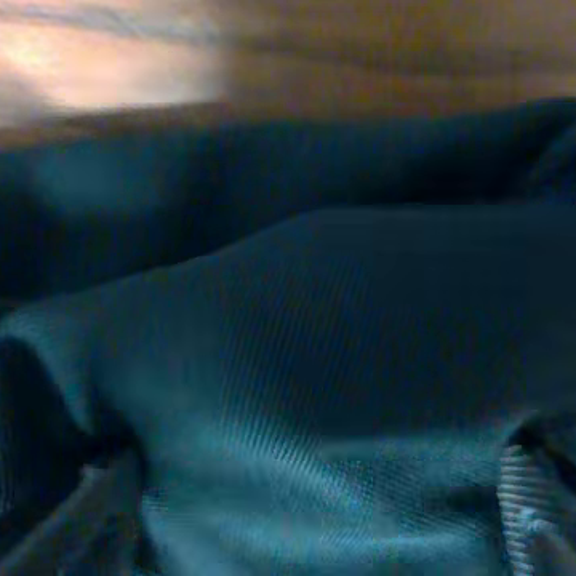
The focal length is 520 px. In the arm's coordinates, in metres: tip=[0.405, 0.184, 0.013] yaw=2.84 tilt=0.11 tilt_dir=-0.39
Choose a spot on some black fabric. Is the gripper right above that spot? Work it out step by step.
Black fabric: at (292, 304)
Spot straight below the gripper: (315, 476)
Error right in the image ≈ -0.003 m
Error up in the image ≈ 0.035 m
Image right, in the arm's axes = (cos(yaw), sin(yaw)) = (cos(2.84), sin(2.84)) = (-0.955, 0.297)
Image up, in the arm's axes = (-sin(yaw), cos(yaw)) = (-0.297, -0.955)
Move = error right × image right + error up × image up = -0.003 × (-0.955, 0.297) + 0.035 × (-0.297, -0.955) = (-0.008, -0.034) m
New position = tip + move = (0.405, 0.184) + (-0.008, -0.034) = (0.397, 0.150) m
Distance to move = √((-0.008)² + (-0.034)²) = 0.035 m
Lined up (within 0.02 m)? 0.035 ≥ 0.02, so no
